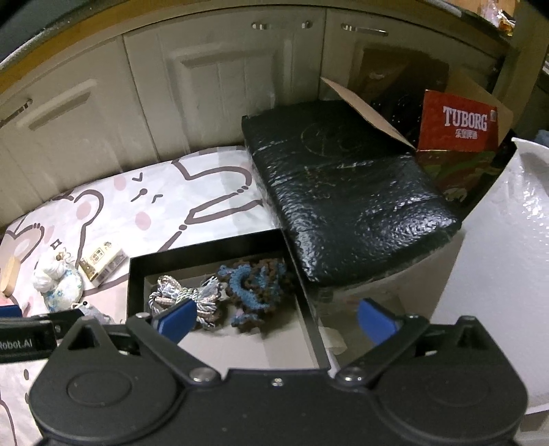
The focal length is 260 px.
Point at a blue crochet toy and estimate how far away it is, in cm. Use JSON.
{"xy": [258, 287], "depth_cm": 28.5}
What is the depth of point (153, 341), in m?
0.07
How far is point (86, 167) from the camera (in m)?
0.43
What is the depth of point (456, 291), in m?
0.32
